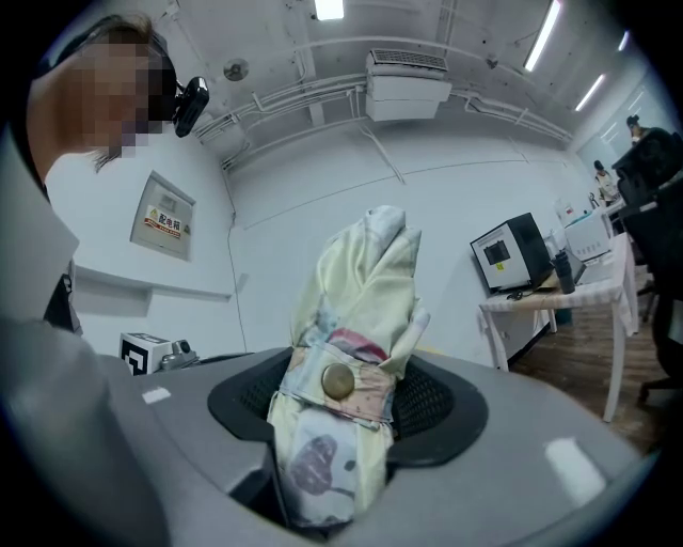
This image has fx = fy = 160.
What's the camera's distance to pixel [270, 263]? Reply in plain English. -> That's 1.36 meters.
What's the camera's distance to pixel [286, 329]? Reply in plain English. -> That's 1.22 meters.
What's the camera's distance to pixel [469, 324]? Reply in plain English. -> That's 1.10 meters.
